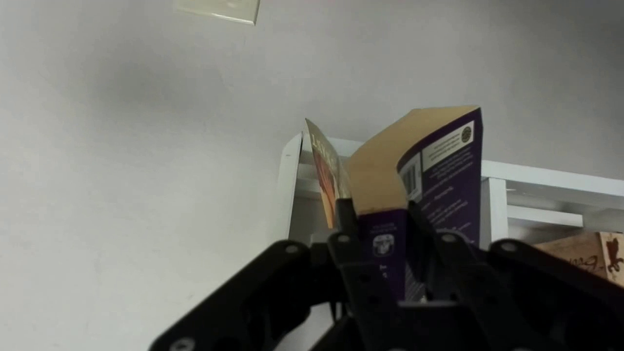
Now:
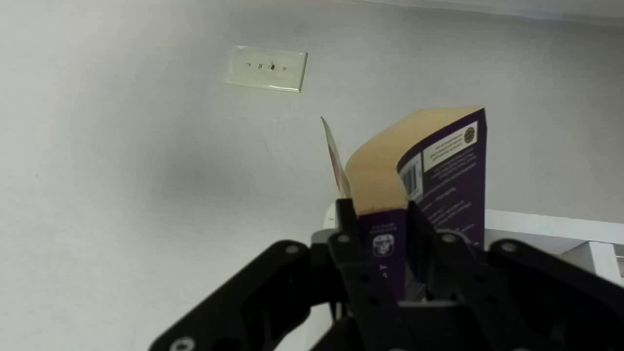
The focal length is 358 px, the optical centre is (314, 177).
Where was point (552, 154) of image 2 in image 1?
[477, 101]
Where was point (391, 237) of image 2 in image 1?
moved
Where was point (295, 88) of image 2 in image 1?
[249, 21]
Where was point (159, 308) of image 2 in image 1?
[120, 233]
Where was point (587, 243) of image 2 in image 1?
[487, 178]
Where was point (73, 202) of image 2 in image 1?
[16, 129]
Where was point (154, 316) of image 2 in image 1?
[115, 239]
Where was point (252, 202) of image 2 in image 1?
[208, 135]
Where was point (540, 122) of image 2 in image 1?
[472, 71]
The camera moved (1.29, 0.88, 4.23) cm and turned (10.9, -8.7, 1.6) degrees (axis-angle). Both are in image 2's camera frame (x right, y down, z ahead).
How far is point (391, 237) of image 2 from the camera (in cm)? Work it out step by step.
Match in image 1: it moved, so can't triangulate
Depth by eye ≈ 14.5 cm
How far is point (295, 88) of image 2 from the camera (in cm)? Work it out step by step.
Match in image 1: (249, 21)
Lens distortion: small
Corrected for the turn = (249, 21) rotated by (-10.9, 8.7, -1.6) degrees = (303, 99)
Disparity in y = 99 - 88 = 11 px
Pixels from centre = 99 - 177 = -78 px
Depth = (focal length × move down - pixels from centre × move ahead) / disparity = (358 × 0.88 - (-78) × 4.23) / 11 = (315.04 - (-329.94)) / 11 = 644.98 / 11 = 58.6 cm
